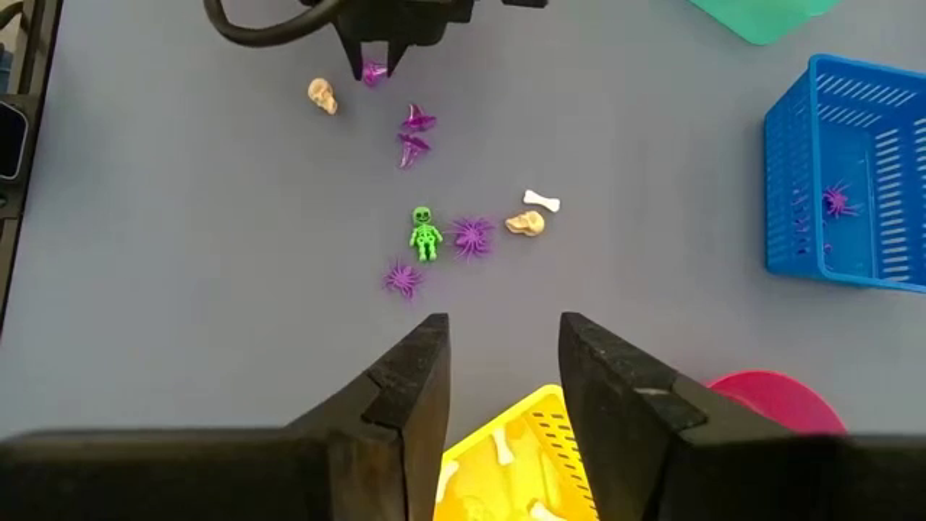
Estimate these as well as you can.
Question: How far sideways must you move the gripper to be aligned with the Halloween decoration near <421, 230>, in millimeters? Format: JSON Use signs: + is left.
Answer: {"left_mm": 38}

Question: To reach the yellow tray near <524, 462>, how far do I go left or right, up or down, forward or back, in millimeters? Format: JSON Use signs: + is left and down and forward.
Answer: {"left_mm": -26, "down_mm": 163, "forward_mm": 132}

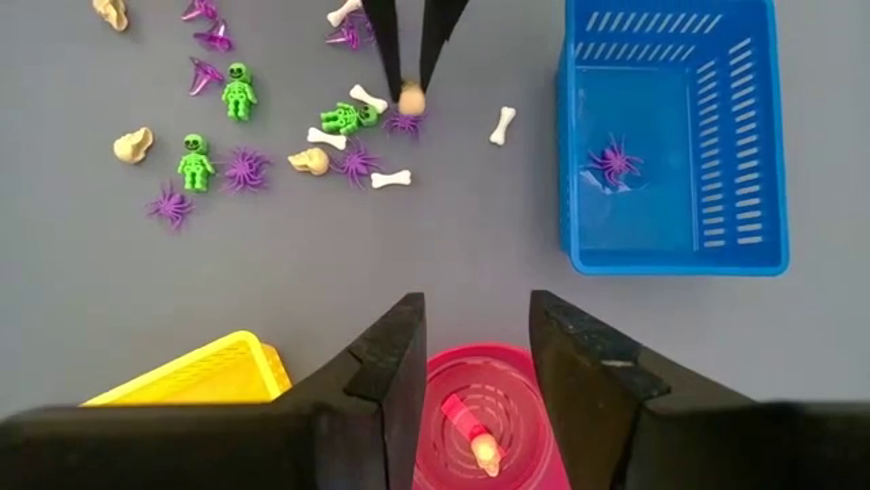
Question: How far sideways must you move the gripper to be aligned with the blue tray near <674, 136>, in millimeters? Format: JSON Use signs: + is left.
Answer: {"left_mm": -145}

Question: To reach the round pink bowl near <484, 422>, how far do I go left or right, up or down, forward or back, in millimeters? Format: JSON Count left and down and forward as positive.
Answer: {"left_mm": -20, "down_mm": 140, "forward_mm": 117}

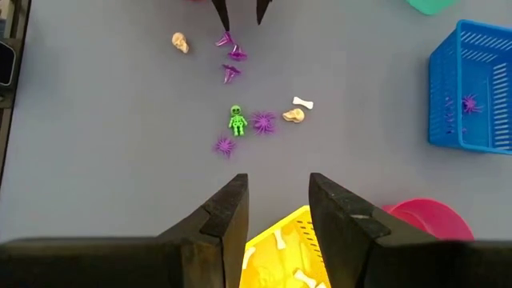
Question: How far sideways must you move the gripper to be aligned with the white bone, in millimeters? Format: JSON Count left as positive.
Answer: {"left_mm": -44}

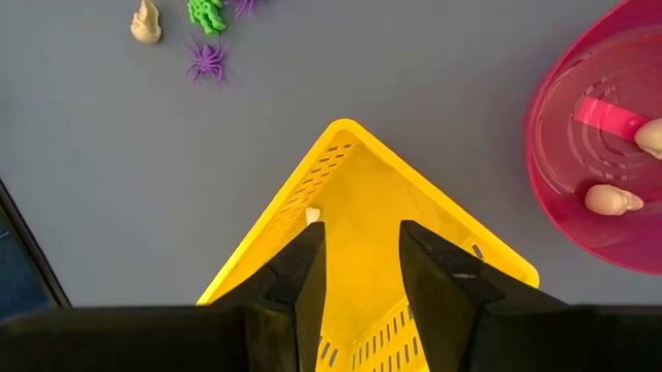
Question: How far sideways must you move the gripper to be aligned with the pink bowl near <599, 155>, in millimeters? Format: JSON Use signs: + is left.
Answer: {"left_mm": -126}

